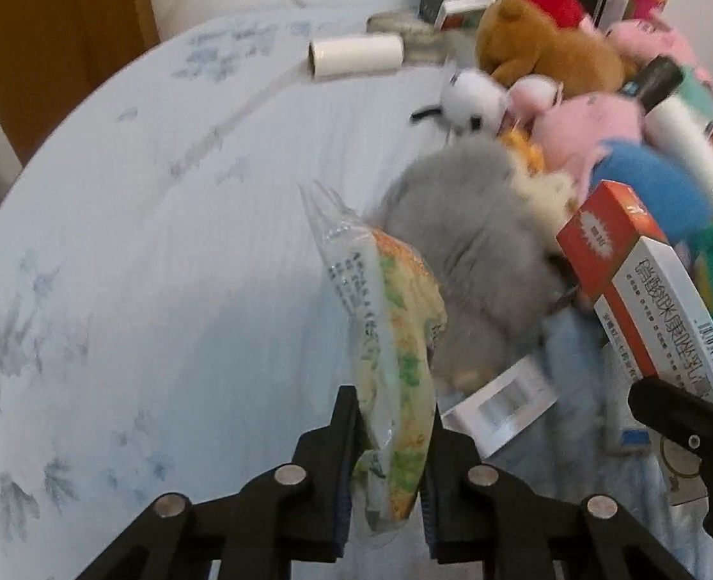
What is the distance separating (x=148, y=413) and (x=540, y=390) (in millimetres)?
218

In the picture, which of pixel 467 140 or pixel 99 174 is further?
pixel 99 174

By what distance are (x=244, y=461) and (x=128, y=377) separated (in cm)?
9.3

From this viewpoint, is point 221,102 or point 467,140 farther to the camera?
point 221,102

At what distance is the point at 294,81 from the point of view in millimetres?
392

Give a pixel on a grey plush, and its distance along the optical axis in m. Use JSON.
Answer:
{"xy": [473, 245], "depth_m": 0.190}

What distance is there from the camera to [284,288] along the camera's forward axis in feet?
0.805

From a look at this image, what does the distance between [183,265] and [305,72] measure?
285mm

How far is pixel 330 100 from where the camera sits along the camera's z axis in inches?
14.49

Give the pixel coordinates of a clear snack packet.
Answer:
(390,341)

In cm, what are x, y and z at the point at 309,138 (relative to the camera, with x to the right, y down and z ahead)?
(-4.3, -13.4, 33.1)

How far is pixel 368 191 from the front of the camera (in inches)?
11.51

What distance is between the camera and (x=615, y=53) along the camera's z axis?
309 mm

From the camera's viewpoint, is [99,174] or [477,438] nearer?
[477,438]

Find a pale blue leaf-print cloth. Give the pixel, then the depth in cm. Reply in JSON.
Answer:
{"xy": [128, 315], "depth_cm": 23.4}

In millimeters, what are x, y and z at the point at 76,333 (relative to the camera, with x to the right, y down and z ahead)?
(-199, 29, 226)

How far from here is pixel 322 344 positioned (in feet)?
0.737

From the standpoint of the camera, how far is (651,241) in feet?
0.399

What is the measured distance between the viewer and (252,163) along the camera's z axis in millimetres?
313

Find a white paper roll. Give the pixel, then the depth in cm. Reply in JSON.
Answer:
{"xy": [356, 53], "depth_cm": 37.2}

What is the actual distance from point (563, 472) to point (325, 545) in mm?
176
